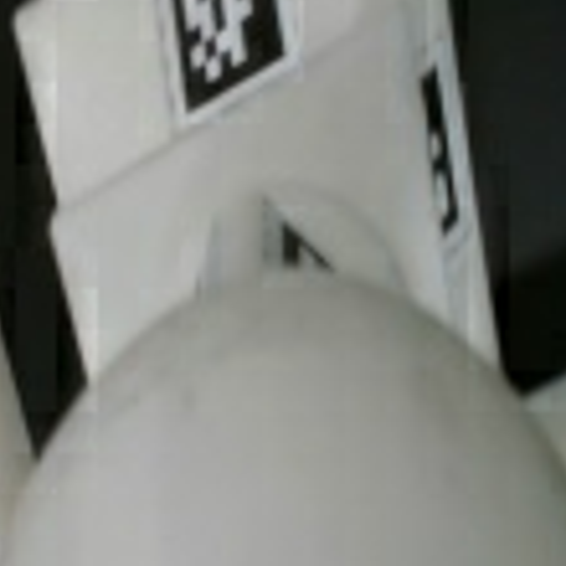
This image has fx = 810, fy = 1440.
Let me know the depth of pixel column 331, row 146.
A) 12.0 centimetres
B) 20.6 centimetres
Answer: A
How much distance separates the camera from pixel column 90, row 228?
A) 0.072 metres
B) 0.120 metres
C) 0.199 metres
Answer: B
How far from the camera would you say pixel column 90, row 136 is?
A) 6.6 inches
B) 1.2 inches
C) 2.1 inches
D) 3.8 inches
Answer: A
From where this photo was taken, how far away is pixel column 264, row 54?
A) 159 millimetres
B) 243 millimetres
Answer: A
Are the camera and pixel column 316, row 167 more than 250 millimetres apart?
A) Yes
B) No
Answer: B
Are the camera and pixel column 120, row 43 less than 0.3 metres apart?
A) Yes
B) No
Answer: A
